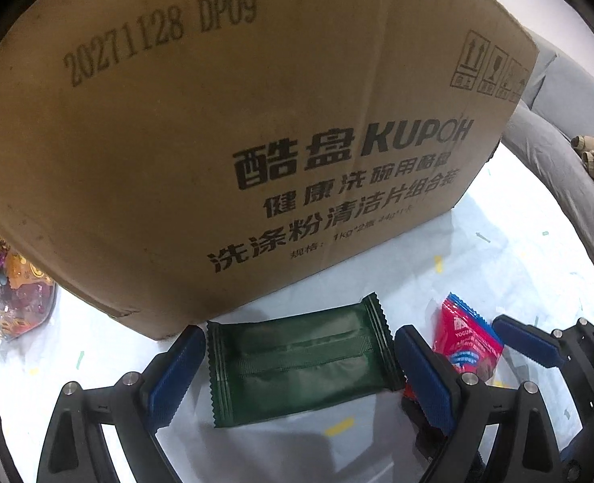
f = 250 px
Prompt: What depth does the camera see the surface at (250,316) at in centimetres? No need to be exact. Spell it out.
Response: twelve centimetres

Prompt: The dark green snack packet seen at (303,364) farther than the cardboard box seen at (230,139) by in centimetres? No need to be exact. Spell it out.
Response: six centimetres

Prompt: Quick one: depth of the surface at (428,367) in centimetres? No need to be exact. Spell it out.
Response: seven centimetres

